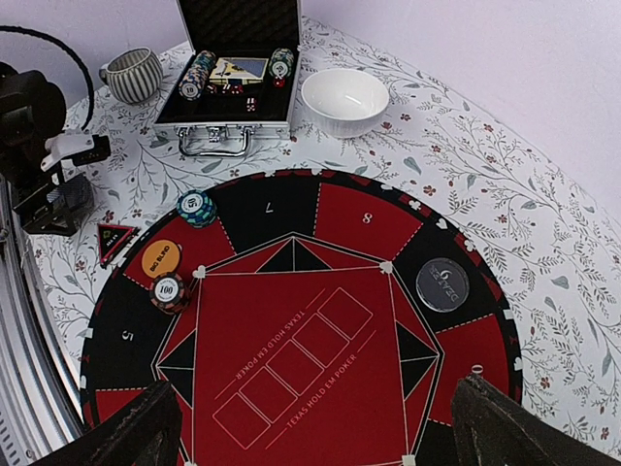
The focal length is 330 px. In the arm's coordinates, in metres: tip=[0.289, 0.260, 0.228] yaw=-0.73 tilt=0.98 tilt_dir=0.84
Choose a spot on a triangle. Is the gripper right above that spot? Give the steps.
Triangle: pixel (412, 349)
Where the gripper would land: (316, 407)
Offset right in the picture ≈ 0.097 m
Offset up in the picture ≈ 0.052 m
Picture right, in the arm's axes = (cos(yaw), sin(yaw)) = (cos(-0.73), sin(-0.73)) = (0.745, -0.667)
Picture up, in the arm's axes = (-sin(yaw), cos(yaw)) = (0.667, 0.745)
Move = offset right × picture right + offset up × picture up = 0.097 × (0.745, -0.667) + 0.052 × (0.667, 0.745) = (0.107, -0.026) m
Goal = tip + move = (0.289, 0.260) + (0.107, -0.026) = (0.396, 0.234) m
Distance to move = √(0.107² + (-0.026)²) = 0.110 m
Lined up (within 0.02 m)? 0.110 ≥ 0.02, so no
